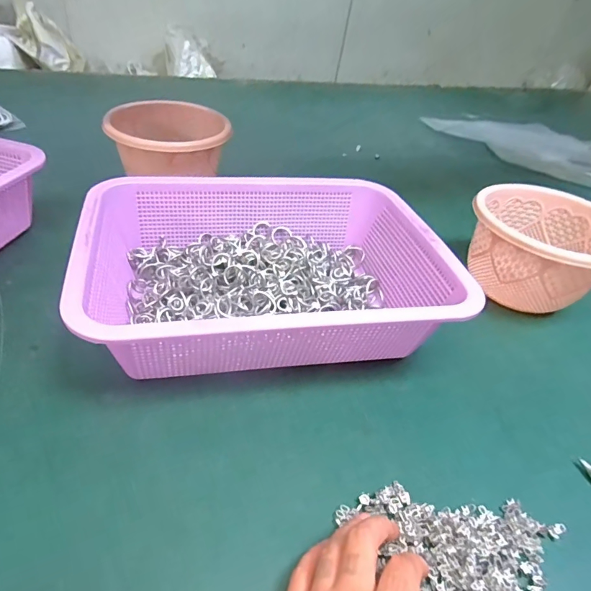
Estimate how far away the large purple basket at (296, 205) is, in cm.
36.8
